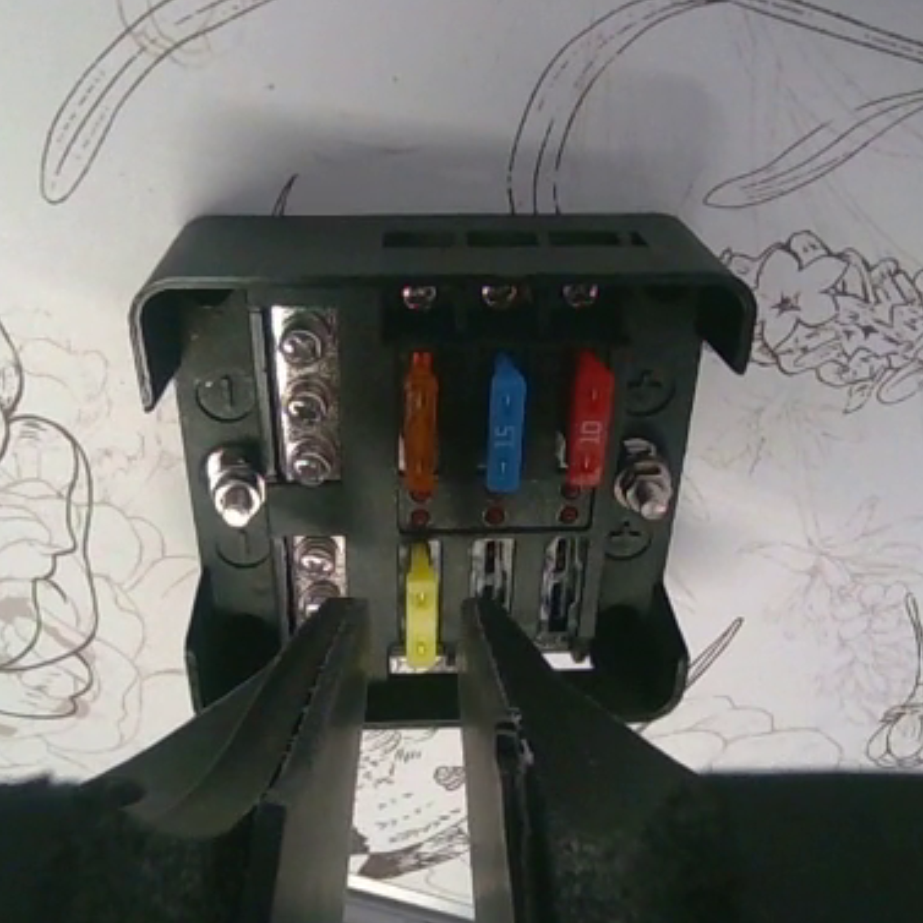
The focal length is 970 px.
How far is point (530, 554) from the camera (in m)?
0.165
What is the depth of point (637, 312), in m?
0.147
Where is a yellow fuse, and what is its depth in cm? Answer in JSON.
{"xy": [422, 586], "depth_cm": 16.5}
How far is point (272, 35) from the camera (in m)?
0.144
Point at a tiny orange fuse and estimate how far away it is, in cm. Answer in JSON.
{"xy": [422, 388], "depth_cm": 14.3}
